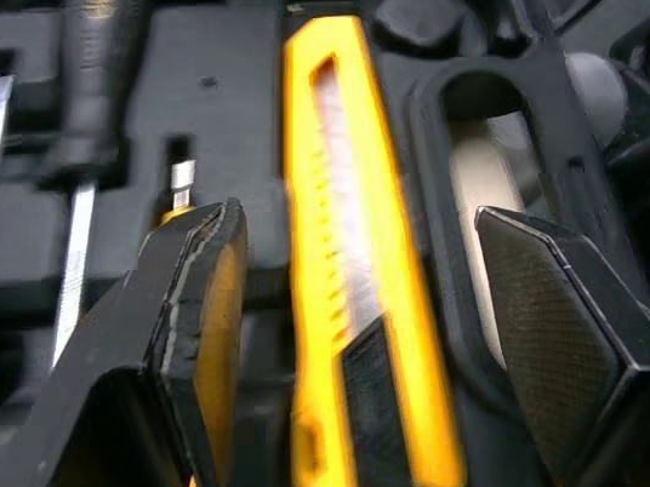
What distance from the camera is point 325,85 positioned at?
0.465 ft

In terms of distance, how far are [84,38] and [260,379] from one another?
116 millimetres

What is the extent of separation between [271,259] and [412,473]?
5.8 cm

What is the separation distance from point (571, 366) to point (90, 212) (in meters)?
0.119

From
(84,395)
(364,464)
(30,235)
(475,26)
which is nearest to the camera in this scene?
(84,395)

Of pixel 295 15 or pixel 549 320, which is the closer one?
pixel 549 320

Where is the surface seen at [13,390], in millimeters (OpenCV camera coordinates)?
(-74, 35, 115)

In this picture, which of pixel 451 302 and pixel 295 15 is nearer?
pixel 451 302

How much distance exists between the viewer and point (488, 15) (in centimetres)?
15.5

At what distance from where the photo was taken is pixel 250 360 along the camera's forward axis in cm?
11.8

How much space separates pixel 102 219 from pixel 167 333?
0.266 feet

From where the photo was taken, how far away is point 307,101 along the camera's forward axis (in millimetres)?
140

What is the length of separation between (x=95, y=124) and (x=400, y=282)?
97 millimetres

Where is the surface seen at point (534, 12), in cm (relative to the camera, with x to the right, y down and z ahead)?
(6.5, -7.2, 14.4)

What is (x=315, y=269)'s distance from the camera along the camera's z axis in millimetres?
121

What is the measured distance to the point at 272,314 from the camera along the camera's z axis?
0.124 metres

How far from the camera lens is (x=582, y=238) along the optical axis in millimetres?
74

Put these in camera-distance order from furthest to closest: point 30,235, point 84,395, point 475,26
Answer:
point 475,26 > point 30,235 > point 84,395

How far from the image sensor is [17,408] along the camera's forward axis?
0.111m

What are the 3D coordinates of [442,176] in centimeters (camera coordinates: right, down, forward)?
(3.0, -1.7, 12.2)

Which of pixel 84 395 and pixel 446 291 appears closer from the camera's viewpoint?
pixel 84 395

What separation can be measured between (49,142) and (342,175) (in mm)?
88

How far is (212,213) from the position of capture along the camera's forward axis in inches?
3.51
